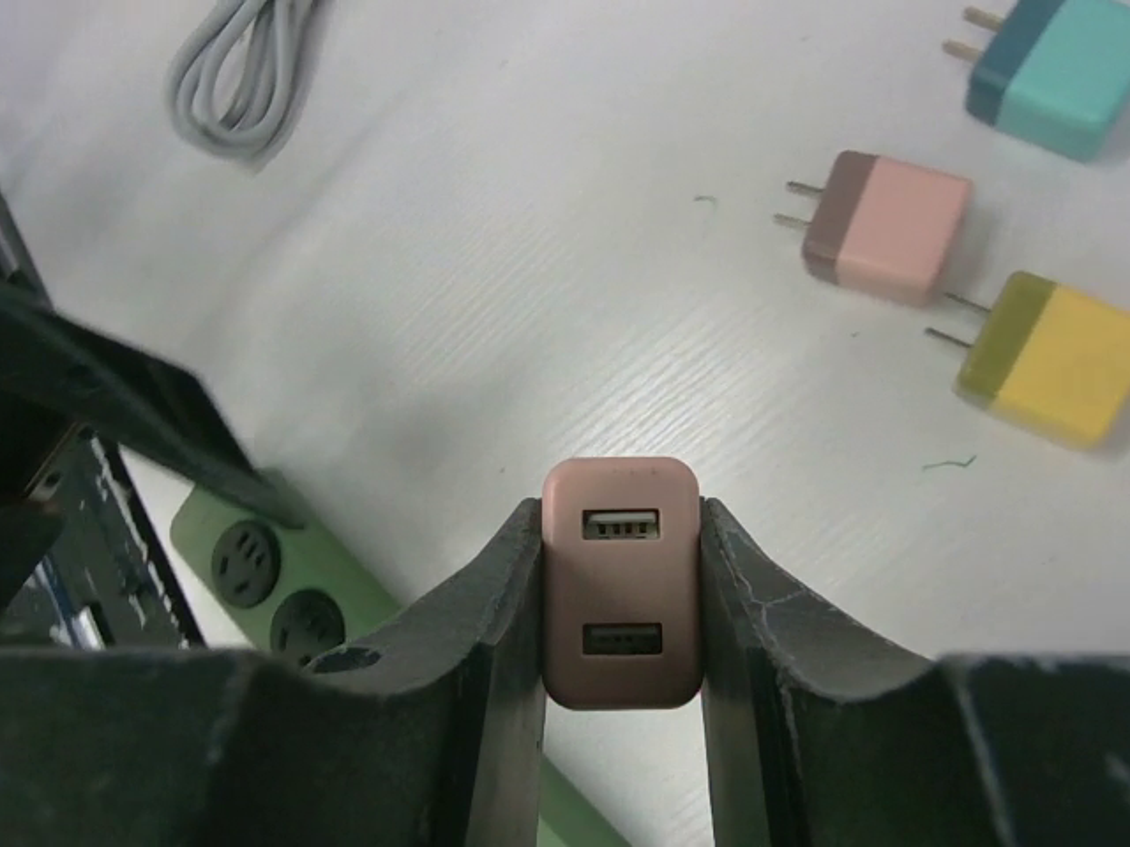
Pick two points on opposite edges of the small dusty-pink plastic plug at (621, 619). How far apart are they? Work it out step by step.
True size ≈ 4.0 cm
Opposite edges: (620, 457), (622, 708)
Size in the image = √((622 - 620)² + (708 - 457)²) = 251 px
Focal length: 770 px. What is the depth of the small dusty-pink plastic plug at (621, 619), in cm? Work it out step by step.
Depth = focal length × true size / size in the image = 770 × 4.0 / 251 = 12.3 cm
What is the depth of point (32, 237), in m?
0.450
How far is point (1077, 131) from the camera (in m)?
0.239
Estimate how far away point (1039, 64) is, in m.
0.237
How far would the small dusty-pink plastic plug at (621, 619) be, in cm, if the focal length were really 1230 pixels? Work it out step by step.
Depth = focal length × true size / size in the image = 1230 × 4.0 / 251 = 19.6 cm
